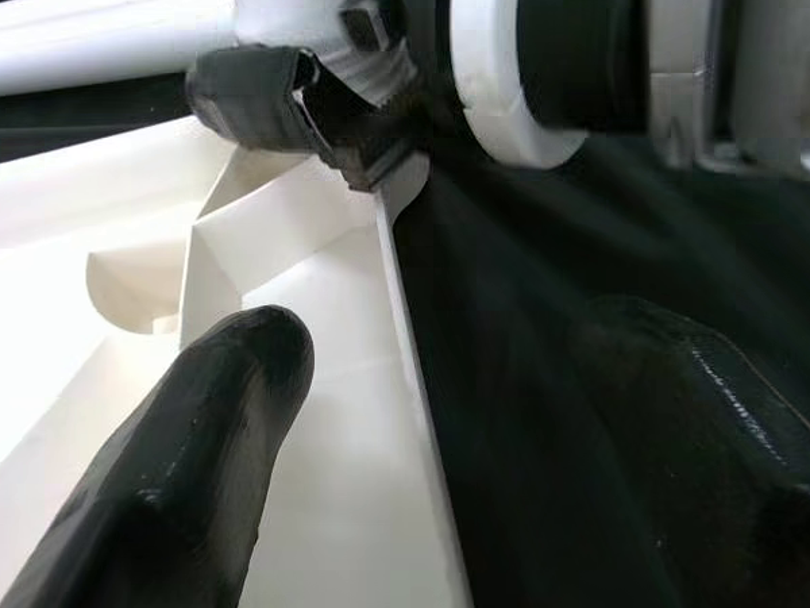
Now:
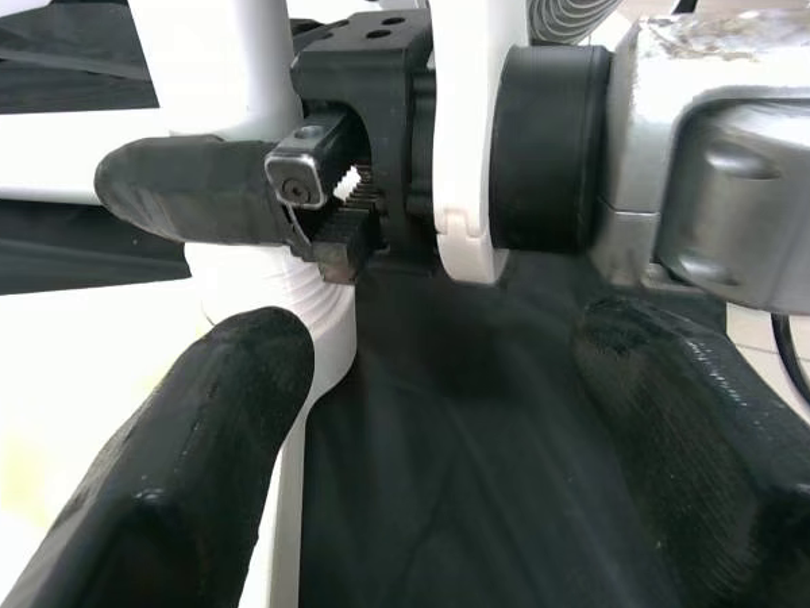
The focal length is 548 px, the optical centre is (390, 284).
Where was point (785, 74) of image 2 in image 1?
out of view
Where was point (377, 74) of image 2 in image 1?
out of view
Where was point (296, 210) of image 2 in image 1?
moved
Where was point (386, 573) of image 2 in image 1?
[440, 407]
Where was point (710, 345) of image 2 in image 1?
on the gripper
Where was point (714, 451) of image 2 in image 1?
on the gripper
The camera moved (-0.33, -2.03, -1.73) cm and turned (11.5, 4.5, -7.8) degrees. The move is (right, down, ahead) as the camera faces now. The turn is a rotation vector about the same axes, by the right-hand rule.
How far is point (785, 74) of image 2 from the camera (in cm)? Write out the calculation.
Match in image 1: out of view, so can't triangulate
Estimated depth: about 8.4 cm
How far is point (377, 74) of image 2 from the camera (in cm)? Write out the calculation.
Match in image 1: out of view, so can't triangulate
Estimated depth: about 11.0 cm
